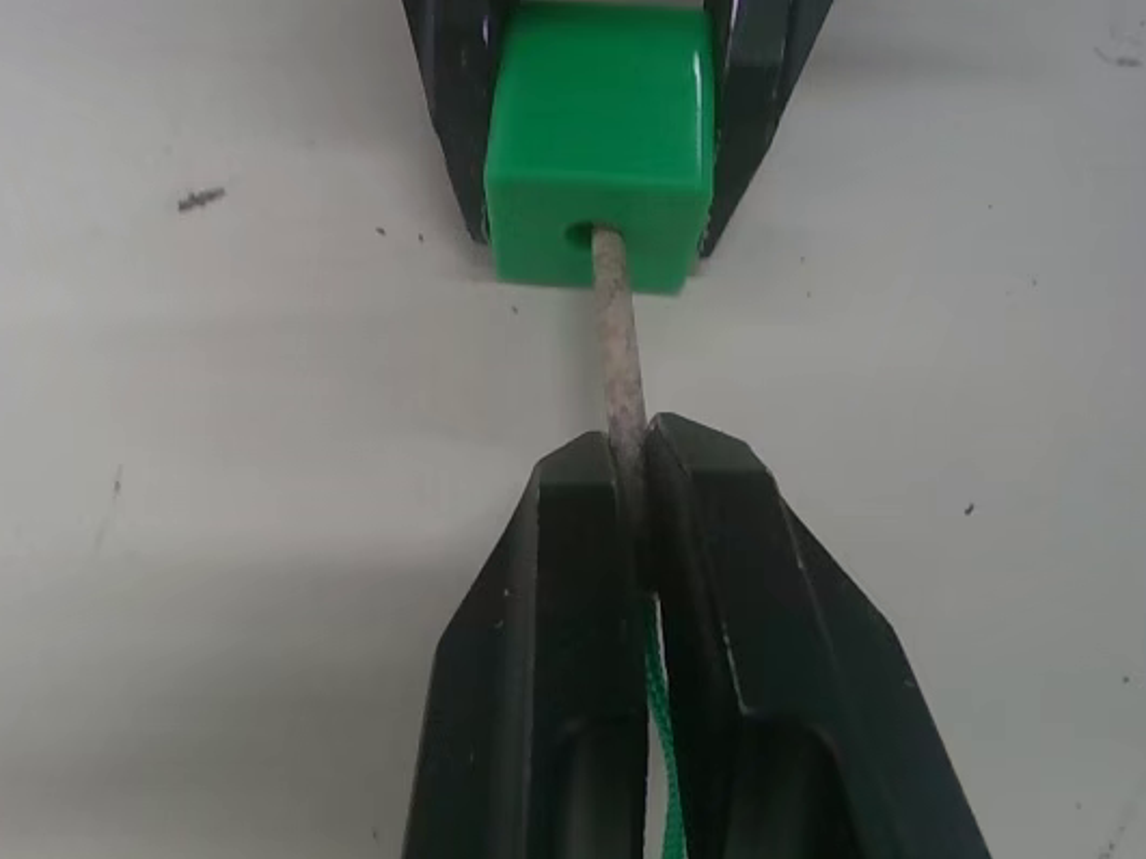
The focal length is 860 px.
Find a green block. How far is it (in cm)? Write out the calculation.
Pixel: (603, 124)
Endpoints: (490, 140), (714, 153)
Apparent span = √((714 - 490)² + (153 - 140)²) = 224 px
Actual span ≈ 2.7 cm
Distance = focal length × actual span / apparent span = 860 × 2.7 / 224 = 10.4 cm
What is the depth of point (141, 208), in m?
0.130
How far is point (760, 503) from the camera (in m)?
0.074
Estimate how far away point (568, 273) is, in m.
0.121
